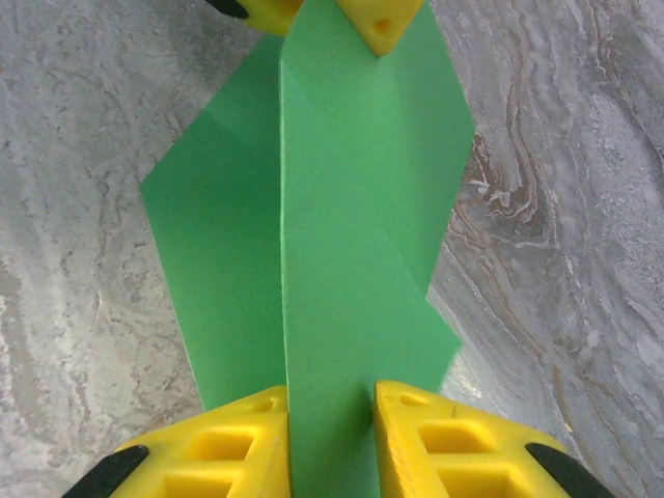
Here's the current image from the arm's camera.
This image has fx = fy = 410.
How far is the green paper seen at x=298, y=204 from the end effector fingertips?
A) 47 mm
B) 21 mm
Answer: A
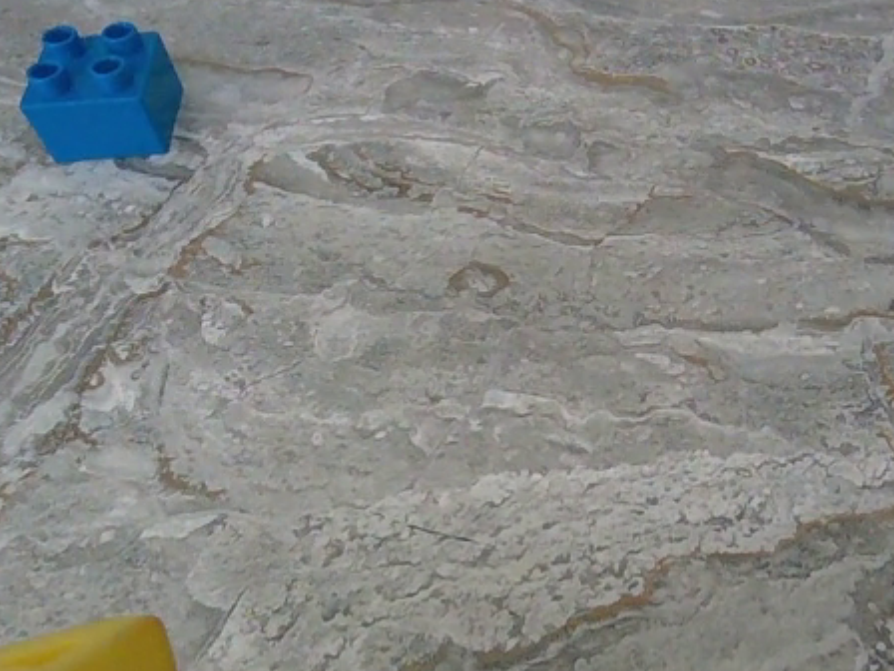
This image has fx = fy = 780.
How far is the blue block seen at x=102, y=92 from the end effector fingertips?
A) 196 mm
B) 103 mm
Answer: A
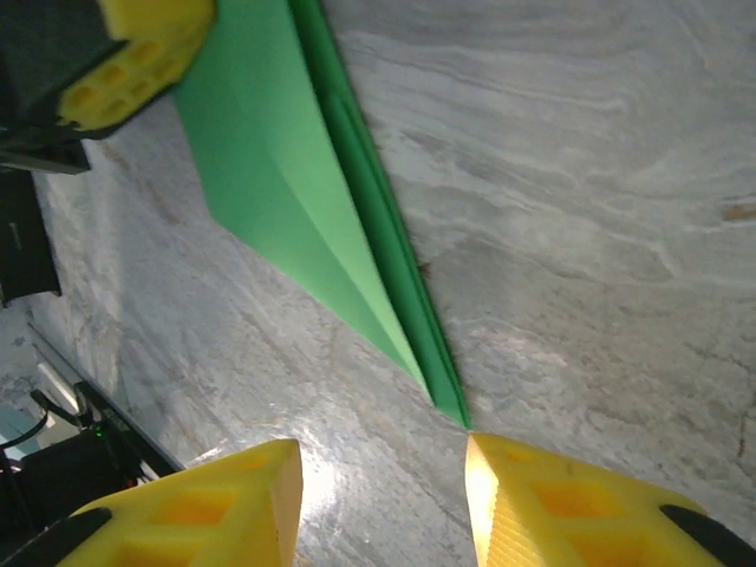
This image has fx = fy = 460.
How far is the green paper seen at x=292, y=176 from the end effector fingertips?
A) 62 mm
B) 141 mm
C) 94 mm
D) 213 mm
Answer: C
